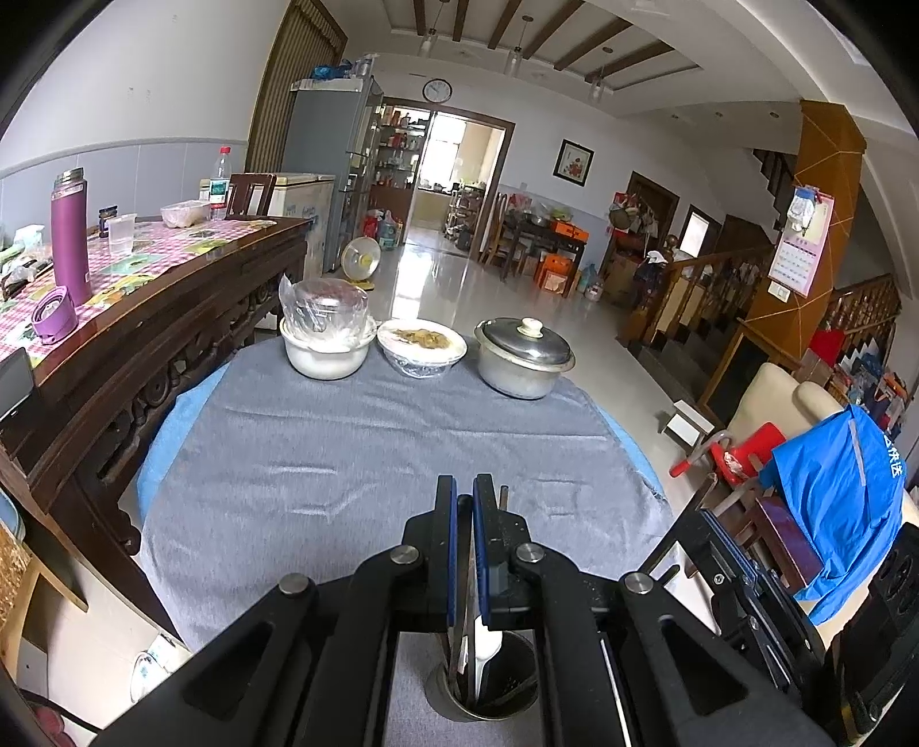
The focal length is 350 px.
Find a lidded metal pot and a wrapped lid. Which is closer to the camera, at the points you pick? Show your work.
Lidded metal pot: pixel (522, 357), depth ≈ 65.9 cm
Wrapped lid: pixel (324, 345), depth ≈ 54.9 cm
Comparison: 54.9 < 65.9
Closer: wrapped lid
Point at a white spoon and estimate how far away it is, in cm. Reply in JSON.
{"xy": [487, 649], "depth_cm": 21.3}
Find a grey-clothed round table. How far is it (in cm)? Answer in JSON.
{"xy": [356, 449], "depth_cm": 49.4}
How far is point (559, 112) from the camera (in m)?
3.414
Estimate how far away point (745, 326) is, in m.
1.699
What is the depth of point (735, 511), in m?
1.408
